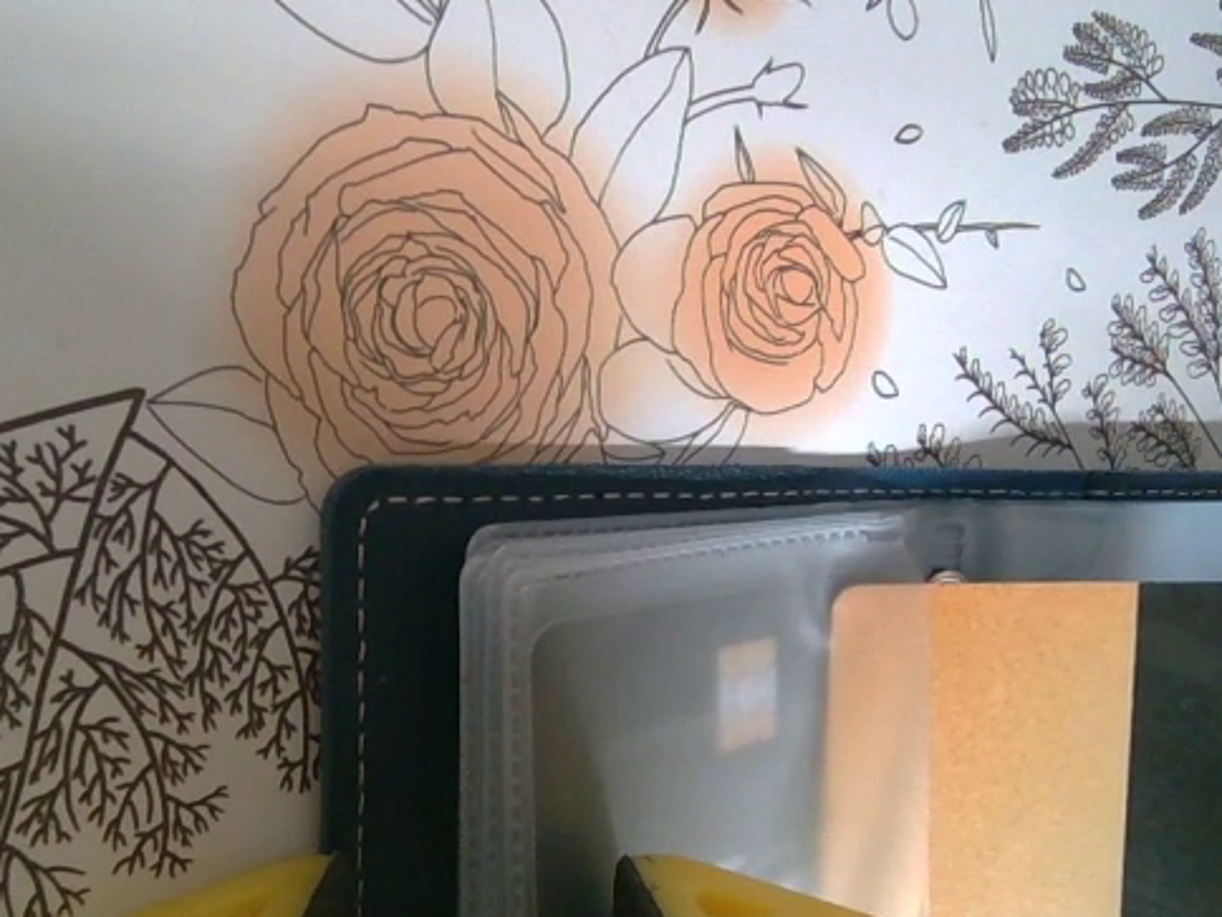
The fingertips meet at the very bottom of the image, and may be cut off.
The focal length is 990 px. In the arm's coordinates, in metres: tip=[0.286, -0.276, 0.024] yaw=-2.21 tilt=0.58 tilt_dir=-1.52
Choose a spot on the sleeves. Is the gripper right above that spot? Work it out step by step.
Sleeves: at (473, 905)
Going straight down, the gripper lands at: (482, 895)
Offset right in the image ~ -0.001 m
Offset up in the image ~ -0.001 m
Image right, in the arm's axes = (cos(yaw), sin(yaw)) = (cos(-2.21), sin(-2.21)) = (-0.597, -0.803)
Image up, in the arm's axes = (-sin(yaw), cos(yaw)) = (0.803, -0.597)
Move = offset right * image right + offset up * image up = -0.001 * (-0.597, -0.803) + (-0.001) * (0.803, -0.597) = (0.000, 0.001) m
Goal = tip + move = (0.286, -0.276) + (0.000, 0.001) = (0.286, -0.275) m
Length of the move = sqrt(0.000**2 + 0.001**2) = 0.001 m
Lined up (within 0.02 m)? 0.001 < 0.02, so yes
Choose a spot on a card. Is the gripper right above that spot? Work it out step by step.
Card: at (1003, 766)
Going straight down, the gripper lands at: (482, 895)
Offset right in the image ~ 0.077 m
Offset up in the image ~ 0.000 m
Image right, in the arm's axes = (cos(yaw), sin(yaw)) = (cos(-2.21), sin(-2.21)) = (-0.597, -0.803)
Image up, in the arm's axes = (-sin(yaw), cos(yaw)) = (0.803, -0.597)
Move = offset right * image right + offset up * image up = 0.077 * (-0.597, -0.803) + 0.000 * (0.803, -0.597) = (-0.046, -0.062) m
Goal = tip + move = (0.286, -0.276) + (-0.046, -0.062) = (0.240, -0.338) m
Length of the move = sqrt((-0.046)**2 + (-0.062)**2) = 0.077 m
Lined up (within 0.02 m)? 0.077 >= 0.02, so no
